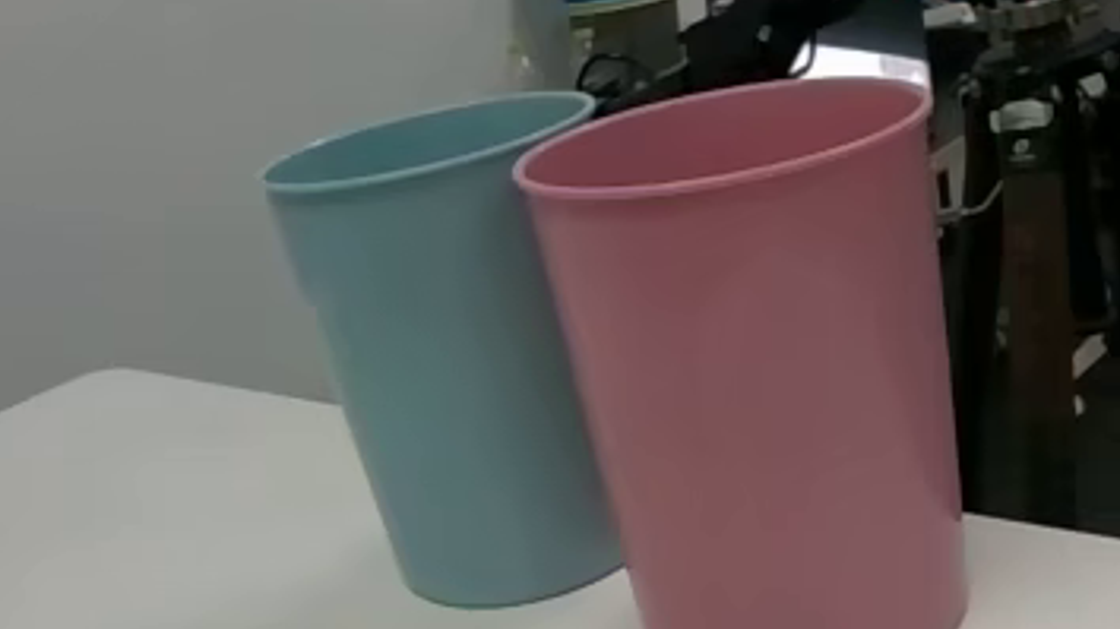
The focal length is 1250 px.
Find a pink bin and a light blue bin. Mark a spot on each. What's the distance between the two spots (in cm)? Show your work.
Pink bin: pixel (754, 333), depth ≈ 43.7 cm
Light blue bin: pixel (435, 305), depth ≈ 55.1 cm
Offset in the image plane ≈ 13.8 cm
Depth offset = 55.1 − 43.7 = 11.4 cm
Straight-line distance = √(offset in the image plane² + depth offset²) = √(13.8² + 11.4²) = 17.9 cm
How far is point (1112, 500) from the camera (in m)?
2.166
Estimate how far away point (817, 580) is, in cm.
48.3
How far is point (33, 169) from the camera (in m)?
1.520
